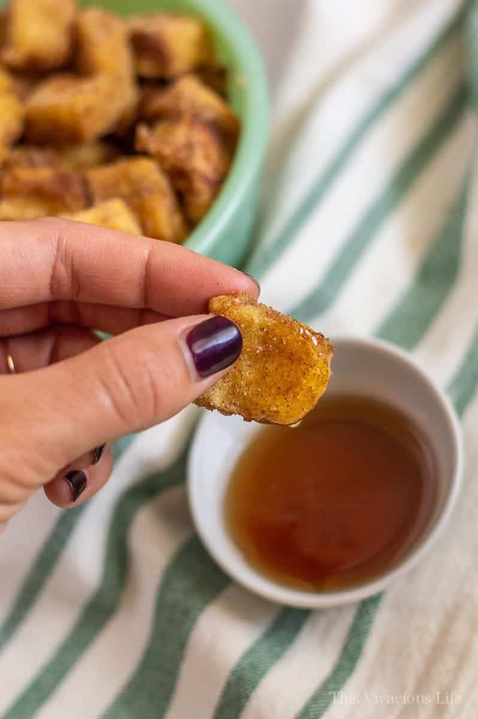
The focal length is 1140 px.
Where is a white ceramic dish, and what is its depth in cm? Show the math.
Position in the image: (348, 378)
Edge pixels: (201, 538), (445, 395)
Apparent span = √((445 - 201)² + (538 - 395)²) = 283 px
Real span ≈ 8.3 cm
Depth = focal length · real span / apparent span = 1140 · 8.3 / 283 = 33.4 cm
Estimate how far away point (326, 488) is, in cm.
33.5
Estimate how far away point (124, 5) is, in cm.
41.2
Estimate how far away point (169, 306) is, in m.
0.31
